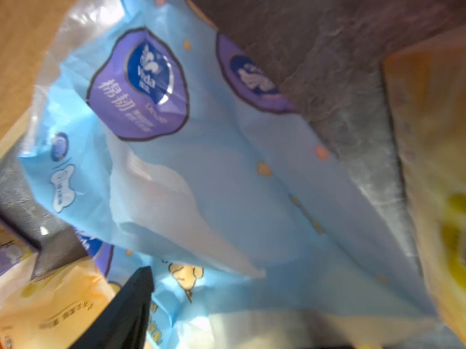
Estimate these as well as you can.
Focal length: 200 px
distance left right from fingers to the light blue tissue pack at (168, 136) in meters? 0.015 m left.
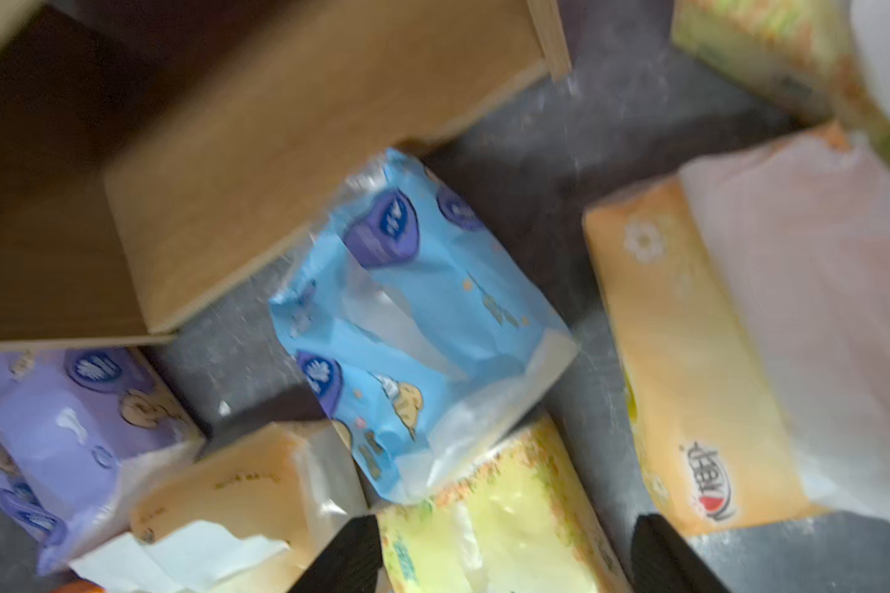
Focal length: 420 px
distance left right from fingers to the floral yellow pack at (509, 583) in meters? 0.003 m right.
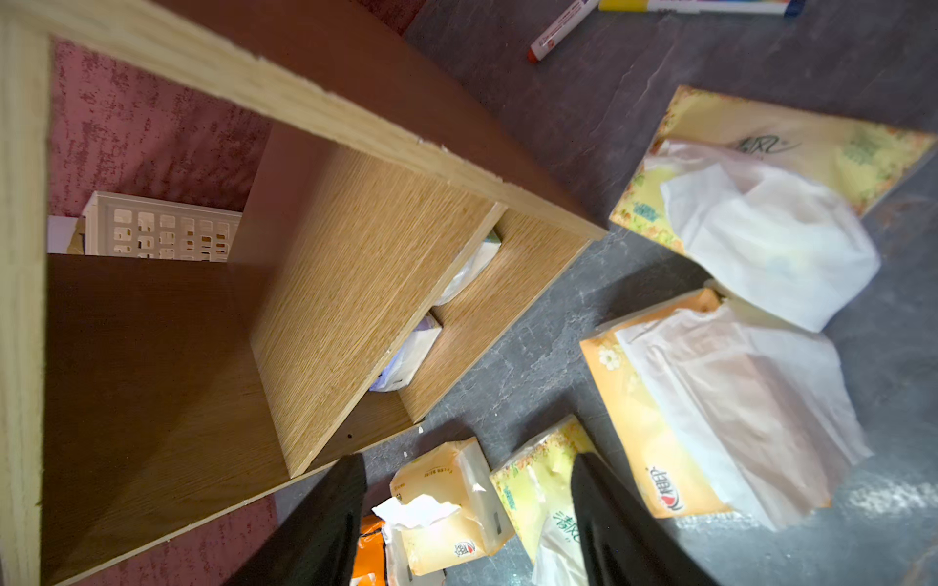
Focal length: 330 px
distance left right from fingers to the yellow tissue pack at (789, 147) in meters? 0.173 m right.
